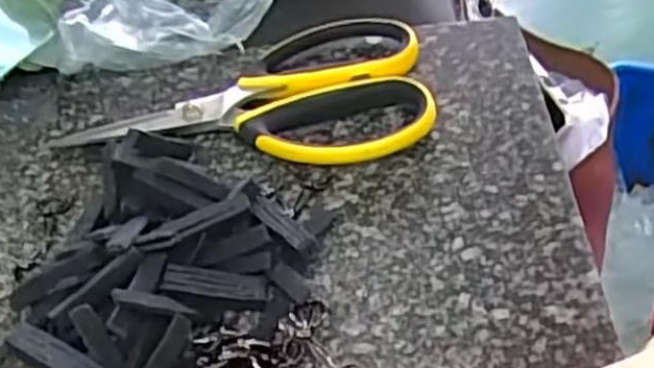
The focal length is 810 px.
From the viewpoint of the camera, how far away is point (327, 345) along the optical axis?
34.7 centimetres

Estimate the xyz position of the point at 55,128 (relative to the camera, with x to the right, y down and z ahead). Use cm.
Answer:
(-16.0, -3.3, 47.2)

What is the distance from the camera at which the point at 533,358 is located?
0.332m

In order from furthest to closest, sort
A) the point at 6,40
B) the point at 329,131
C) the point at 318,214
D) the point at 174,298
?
the point at 6,40 > the point at 329,131 > the point at 318,214 > the point at 174,298

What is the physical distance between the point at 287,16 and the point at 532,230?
0.782 ft

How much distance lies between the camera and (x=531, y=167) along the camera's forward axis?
40.2cm

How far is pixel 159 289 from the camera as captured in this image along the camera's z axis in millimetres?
357

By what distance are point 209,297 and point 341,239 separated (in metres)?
0.071

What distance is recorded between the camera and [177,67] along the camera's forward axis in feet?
1.607

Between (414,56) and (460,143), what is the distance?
0.066 m

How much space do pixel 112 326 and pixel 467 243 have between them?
0.536 ft

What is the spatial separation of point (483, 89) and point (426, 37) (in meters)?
0.055

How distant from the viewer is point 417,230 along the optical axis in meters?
0.383

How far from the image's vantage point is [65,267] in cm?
36.8

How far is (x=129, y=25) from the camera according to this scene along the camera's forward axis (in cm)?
48.3

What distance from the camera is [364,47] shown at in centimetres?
48.4

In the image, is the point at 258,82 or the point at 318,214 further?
the point at 258,82

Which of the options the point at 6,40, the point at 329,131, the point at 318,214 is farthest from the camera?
the point at 6,40

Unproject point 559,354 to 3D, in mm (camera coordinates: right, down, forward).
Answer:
(95, 70, 332)

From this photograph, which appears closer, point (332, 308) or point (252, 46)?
point (332, 308)

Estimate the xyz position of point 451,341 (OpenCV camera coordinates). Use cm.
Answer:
(5.2, 6.7, 34.2)

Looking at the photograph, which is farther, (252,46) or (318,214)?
(252,46)

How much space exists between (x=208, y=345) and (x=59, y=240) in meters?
0.112
